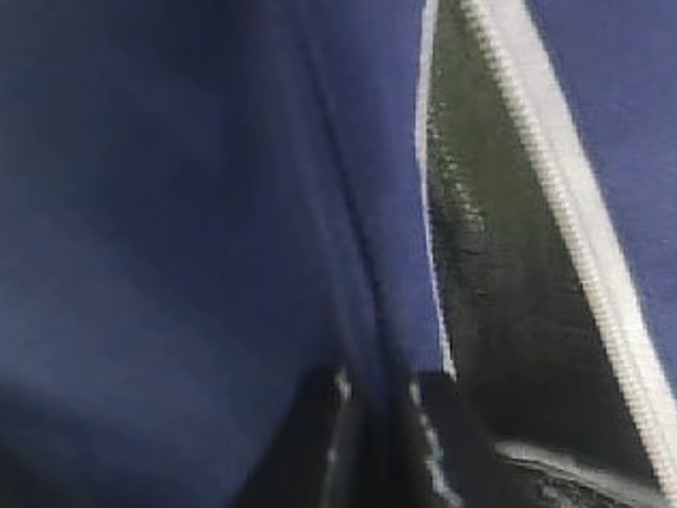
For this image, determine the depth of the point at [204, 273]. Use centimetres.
12.1 centimetres from the camera.
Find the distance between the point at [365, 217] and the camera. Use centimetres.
About 10.4 centimetres.
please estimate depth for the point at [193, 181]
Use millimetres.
117 millimetres, roughly.
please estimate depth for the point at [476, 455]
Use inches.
I'd say 3.8 inches.
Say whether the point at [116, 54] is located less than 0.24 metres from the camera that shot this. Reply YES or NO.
YES
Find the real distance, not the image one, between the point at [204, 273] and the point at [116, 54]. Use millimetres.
About 26 millimetres apart.
